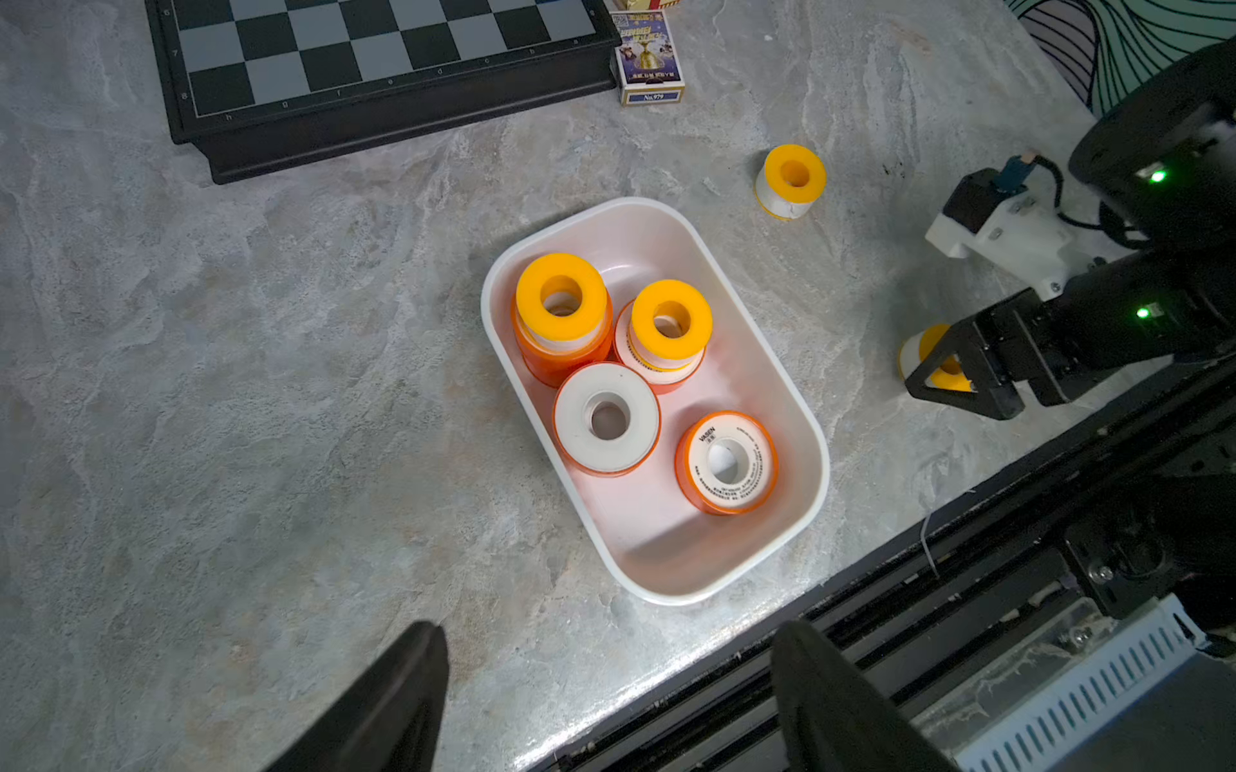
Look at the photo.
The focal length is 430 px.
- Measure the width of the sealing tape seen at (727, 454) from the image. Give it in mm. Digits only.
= 75
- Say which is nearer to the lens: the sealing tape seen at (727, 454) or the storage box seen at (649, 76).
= sealing tape
